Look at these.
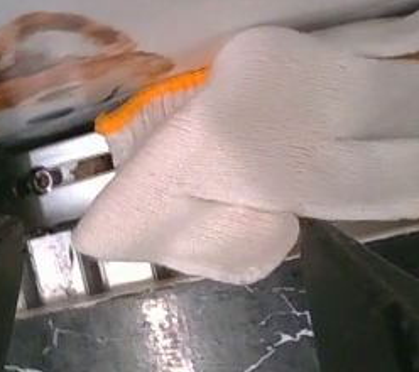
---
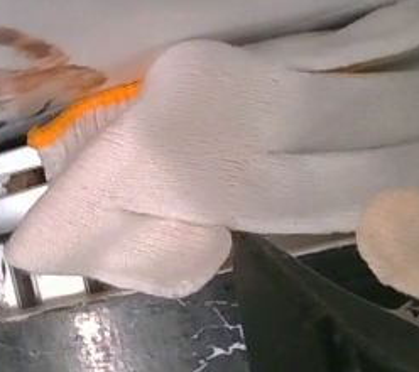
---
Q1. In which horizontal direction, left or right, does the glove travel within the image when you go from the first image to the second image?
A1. left

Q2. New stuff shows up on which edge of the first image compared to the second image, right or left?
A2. left

